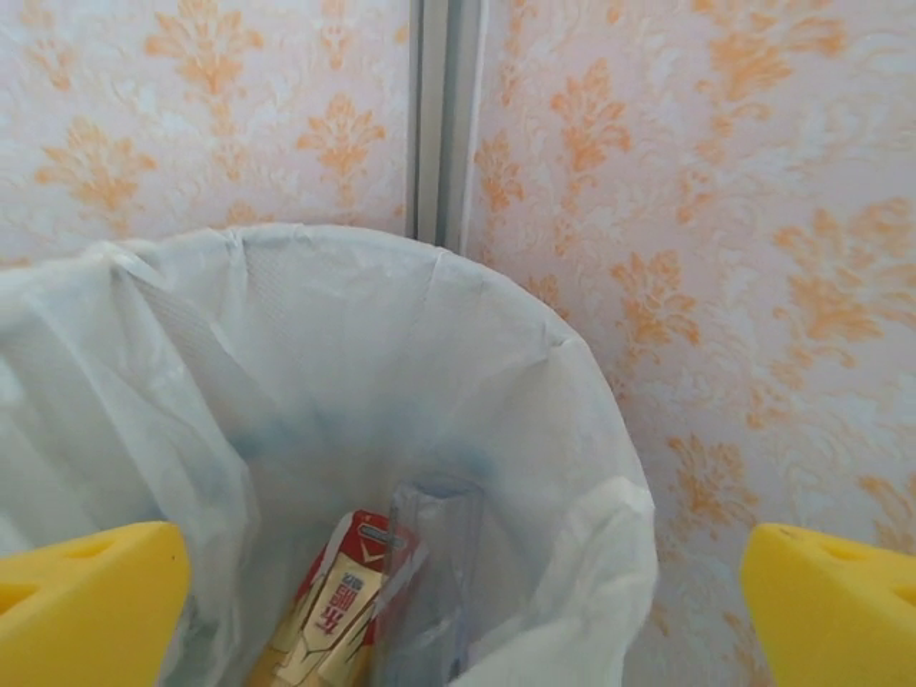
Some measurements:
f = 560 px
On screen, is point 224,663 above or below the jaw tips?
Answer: Below.
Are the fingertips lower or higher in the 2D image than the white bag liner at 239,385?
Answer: Lower.
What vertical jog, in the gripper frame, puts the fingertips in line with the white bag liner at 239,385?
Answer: Down 8.8 cm.
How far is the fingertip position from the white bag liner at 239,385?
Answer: Approximately 25.4 cm.
